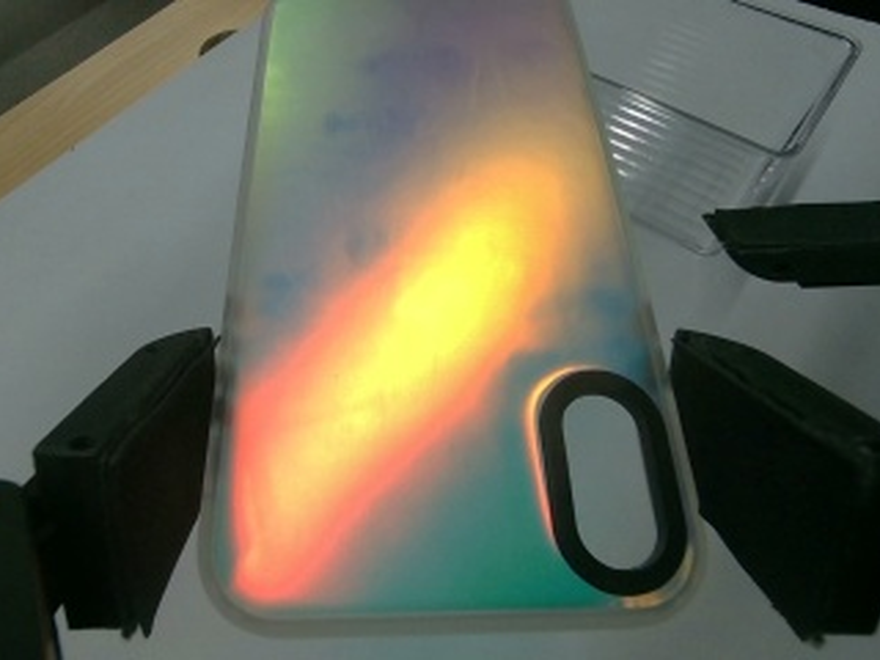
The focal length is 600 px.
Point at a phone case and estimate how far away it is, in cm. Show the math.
Location: (438, 309)
Endpoints: (226, 314), (647, 314)
Apparent span = 647 - 226 = 421 px
Actual span ≈ 6.3 cm
Depth = focal length * actual span / apparent span = 600 * 6.3 / 421 = 9.0 cm
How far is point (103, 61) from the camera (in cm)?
44.4
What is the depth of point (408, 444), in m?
0.081
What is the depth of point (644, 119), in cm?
36.0
